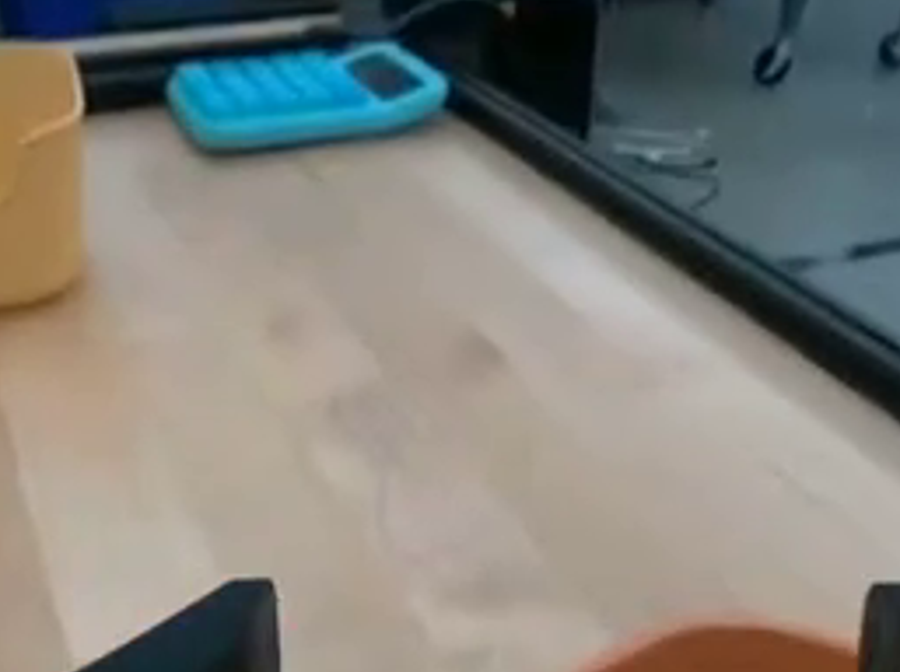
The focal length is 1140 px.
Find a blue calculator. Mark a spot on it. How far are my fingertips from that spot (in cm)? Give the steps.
Where the fingertips would meet: at (579, 620), depth ≈ 10.9 cm
Blue calculator: at (313, 92), depth ≈ 69.0 cm
Forward = object depth - fingertip depth = 69.0 - 10.9 = 58.1 cm
Right of the fingertips ≈ -10.5 cm
Down from the fingertips ≈ -22.3 cm
Straight-line distance = √(forward² + right² + down²) = √(58.1² + (-10.5)² + (-22.3)²) = 63.1 cm
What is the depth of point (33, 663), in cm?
31.7
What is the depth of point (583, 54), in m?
2.82
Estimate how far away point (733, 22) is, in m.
4.56
